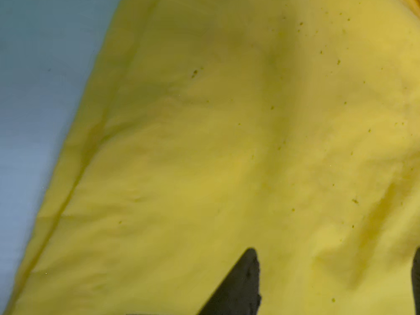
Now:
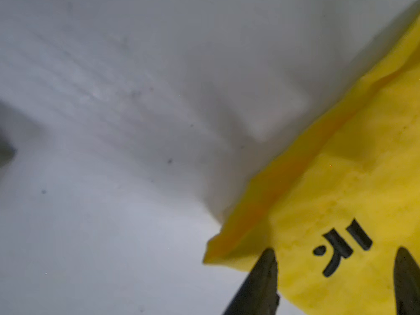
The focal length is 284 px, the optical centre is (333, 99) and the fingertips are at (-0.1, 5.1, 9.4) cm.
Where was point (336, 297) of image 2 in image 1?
out of view
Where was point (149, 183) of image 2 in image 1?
out of view
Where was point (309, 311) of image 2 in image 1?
out of view
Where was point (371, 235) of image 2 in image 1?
[168, 313]
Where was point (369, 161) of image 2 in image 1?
[101, 267]
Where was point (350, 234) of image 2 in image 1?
out of view
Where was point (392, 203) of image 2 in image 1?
[172, 277]
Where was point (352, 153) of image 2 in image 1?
[69, 272]
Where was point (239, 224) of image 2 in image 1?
out of view
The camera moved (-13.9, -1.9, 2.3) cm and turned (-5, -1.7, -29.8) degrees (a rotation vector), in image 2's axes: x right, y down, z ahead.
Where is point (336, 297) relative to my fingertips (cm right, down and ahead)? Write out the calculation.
Same point in image 1: out of view, so can't triangulate
Depth by eye: about 13.6 cm
Right of the camera: about 0.1 cm
Down from the camera: about 8.9 cm
Offset = (right, down, depth) - fingertips = (0.1, 8.9, 13.6) - (-0.1, 5.1, 9.4) = (0.2, 3.8, 4.2) cm
Between the fingers? no
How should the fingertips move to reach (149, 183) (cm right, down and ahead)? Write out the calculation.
Same point in image 1: out of view, so can't triangulate
Depth by eye: about 9.5 cm
Right of the camera = (x - centre x) * depth / focal length = (149 - 333) * 9.5 / 284 = -6.2 cm
Down from the camera = (y - centre y) * depth / focal length = (183 - 99) * 9.5 / 284 = 2.8 cm
Offset = (right, down, depth) - fingertips = (-6.2, 2.8, 9.5) - (-0.1, 5.1, 9.4) = (-6.1, -2.3, 0.1) cm
Between the fingers? no
